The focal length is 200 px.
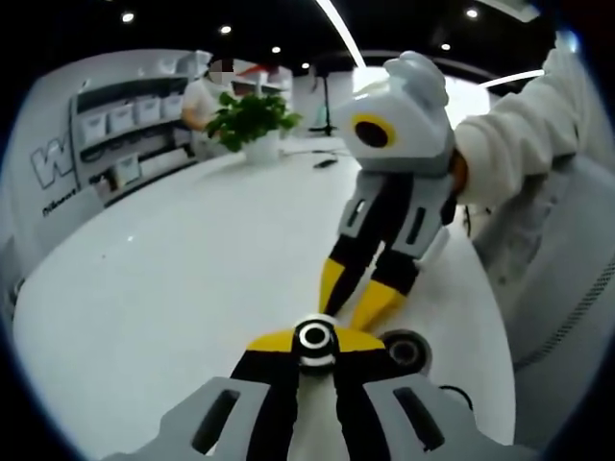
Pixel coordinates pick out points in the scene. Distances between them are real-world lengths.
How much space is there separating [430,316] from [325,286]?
0.094 metres

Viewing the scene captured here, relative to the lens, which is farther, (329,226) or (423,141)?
(329,226)

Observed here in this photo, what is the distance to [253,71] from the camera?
2641mm

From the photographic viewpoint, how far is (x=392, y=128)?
0.340 feet

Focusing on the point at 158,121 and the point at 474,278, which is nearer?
the point at 474,278

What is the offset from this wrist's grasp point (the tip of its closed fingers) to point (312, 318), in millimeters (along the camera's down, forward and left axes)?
(0, 21, 3)

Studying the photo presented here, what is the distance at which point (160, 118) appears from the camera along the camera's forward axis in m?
1.410

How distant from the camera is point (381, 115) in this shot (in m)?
0.100

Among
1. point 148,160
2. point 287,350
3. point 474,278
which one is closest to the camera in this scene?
point 287,350

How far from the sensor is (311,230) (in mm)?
274

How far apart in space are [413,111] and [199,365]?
0.728ft

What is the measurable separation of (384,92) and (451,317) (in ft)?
0.582

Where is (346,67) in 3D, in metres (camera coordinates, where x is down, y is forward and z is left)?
(-3.889, 3.523, -0.802)

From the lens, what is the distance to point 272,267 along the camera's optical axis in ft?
0.694

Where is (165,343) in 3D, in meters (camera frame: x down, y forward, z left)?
(0.094, 0.124, 0.126)

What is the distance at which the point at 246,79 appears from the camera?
101.57 inches

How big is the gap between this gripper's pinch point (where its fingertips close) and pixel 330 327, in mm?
15

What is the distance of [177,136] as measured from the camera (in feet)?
6.577

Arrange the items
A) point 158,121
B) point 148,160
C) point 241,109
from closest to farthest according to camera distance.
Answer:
point 241,109 < point 158,121 < point 148,160

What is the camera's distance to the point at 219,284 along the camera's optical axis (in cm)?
19.0

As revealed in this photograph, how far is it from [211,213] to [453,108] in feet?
17.065

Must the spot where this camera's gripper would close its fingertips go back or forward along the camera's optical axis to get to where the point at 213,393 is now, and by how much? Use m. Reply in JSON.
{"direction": "back", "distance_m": 0.069}

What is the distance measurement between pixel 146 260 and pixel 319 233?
260 mm

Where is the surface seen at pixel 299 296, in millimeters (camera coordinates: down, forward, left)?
(55, 176, 11)

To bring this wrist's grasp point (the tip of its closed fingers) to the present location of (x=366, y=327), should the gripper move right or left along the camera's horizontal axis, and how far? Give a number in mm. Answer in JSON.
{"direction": "right", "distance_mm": 33}

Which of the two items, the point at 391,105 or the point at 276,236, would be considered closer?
the point at 391,105

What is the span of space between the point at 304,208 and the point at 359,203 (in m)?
0.180
